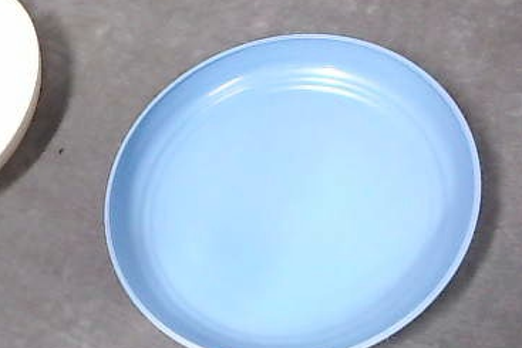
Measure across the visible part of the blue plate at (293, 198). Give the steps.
Actual size ~ 19.6 cm
Opposite edges: (105, 201), (478, 201)
Size in the image = 478 - 105 = 373 px
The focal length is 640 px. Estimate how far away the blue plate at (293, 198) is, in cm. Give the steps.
Depth = focal length * actual size / size in the image = 640 * 19.6 / 373 = 33.6 cm
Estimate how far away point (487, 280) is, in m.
0.325
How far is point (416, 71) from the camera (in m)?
0.349
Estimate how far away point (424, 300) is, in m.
0.306
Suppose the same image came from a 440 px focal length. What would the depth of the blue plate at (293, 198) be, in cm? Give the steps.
Depth = focal length * actual size / size in the image = 440 * 19.6 / 373 = 23.1 cm
